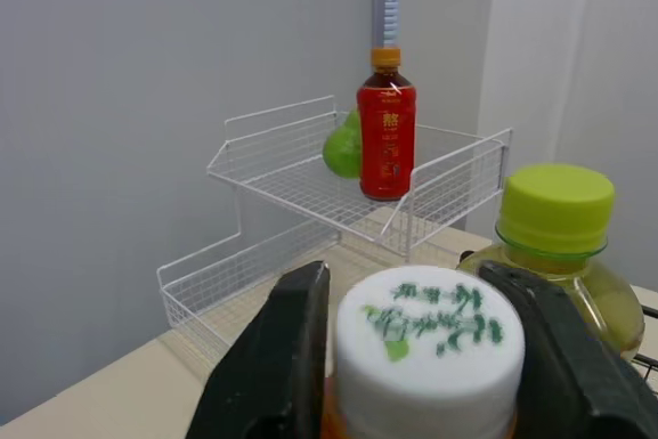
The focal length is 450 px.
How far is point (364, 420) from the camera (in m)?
0.06
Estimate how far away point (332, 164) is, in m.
0.43
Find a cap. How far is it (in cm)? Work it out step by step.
Pixel: (429, 350)
Edge pixels: (335, 363), (520, 374)
Apparent size = √((520 − 335)² + (374 − 363)²) = 185 px
Physical size ≈ 2.7 cm
Depth = focal length × physical size ÷ apparent size = 450 × 2.7 ÷ 185 = 6.6 cm
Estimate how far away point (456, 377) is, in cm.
6.2
